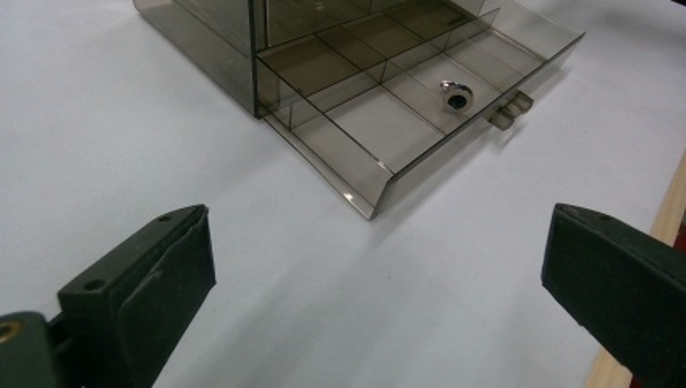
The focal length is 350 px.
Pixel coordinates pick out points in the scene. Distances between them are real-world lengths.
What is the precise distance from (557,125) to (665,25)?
279mm

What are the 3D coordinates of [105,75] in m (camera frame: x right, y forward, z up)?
(-0.130, 0.191, 0.065)

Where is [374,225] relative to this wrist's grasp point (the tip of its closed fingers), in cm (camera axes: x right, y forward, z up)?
(0.5, 4.7, -0.7)

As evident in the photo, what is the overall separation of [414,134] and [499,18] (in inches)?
6.62

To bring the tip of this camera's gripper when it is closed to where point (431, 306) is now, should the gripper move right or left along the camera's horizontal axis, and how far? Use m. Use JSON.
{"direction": "right", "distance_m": 0.026}

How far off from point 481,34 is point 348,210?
0.22 metres

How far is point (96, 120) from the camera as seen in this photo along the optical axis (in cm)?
17.1

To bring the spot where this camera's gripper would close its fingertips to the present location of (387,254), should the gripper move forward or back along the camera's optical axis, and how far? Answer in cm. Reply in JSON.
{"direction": "forward", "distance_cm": 4.0}

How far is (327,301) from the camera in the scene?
136mm

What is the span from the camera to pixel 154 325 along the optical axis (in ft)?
0.22

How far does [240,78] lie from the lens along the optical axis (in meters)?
0.18

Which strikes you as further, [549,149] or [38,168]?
[549,149]

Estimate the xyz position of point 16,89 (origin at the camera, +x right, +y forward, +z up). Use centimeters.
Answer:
(-16.3, 17.4, 5.2)

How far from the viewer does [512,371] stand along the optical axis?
132mm

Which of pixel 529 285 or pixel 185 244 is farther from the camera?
pixel 529 285

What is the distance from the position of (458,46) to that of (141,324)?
0.28 meters

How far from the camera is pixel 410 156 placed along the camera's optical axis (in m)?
0.19

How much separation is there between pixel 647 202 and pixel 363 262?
6.91 inches

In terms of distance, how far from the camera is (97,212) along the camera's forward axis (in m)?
0.14

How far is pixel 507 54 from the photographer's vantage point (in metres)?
0.28

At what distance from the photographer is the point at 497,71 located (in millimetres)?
258

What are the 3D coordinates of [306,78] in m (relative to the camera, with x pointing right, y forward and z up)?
(-0.022, 0.214, 0.071)

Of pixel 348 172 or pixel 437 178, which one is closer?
pixel 348 172

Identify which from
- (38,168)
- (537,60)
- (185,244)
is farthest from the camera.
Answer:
(537,60)

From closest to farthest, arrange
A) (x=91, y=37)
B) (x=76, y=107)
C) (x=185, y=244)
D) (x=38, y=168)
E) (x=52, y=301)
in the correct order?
(x=185, y=244) < (x=52, y=301) < (x=38, y=168) < (x=76, y=107) < (x=91, y=37)

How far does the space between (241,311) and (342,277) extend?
0.133 ft

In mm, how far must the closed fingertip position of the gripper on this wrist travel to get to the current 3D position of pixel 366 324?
47
